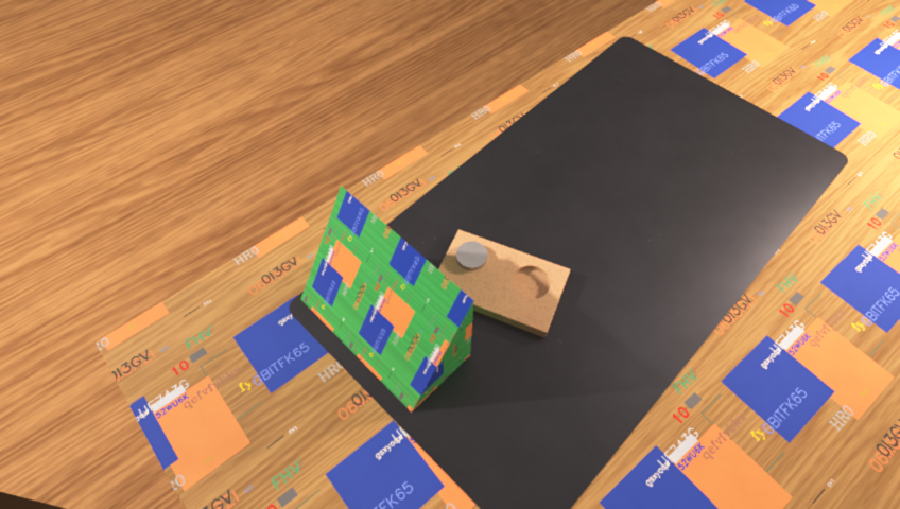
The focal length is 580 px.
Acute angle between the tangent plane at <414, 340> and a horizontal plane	56 degrees
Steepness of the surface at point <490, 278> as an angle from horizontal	0 degrees
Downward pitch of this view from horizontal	58 degrees
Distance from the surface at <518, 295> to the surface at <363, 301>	6 inches
